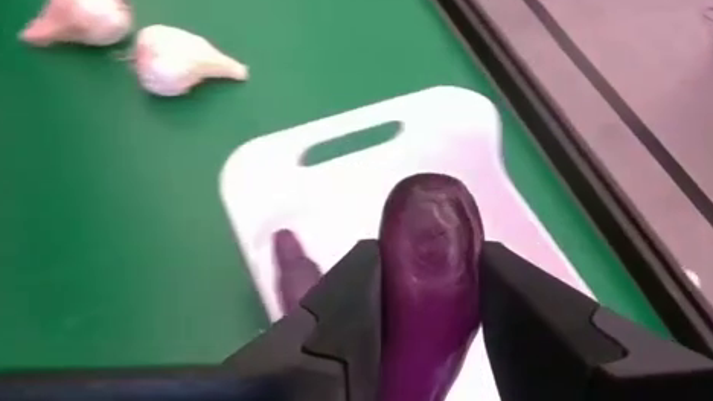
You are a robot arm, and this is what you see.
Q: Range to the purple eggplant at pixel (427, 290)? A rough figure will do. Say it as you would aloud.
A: Ten centimetres
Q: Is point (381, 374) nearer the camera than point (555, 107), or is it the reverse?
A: Point (381, 374)
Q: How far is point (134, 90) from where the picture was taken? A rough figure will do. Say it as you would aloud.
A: Thirty-two centimetres
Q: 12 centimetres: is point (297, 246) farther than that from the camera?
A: Yes
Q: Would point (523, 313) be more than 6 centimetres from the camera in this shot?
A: Yes
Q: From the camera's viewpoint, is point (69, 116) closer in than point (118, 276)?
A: No
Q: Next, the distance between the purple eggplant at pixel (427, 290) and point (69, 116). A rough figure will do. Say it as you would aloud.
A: Twenty-nine centimetres
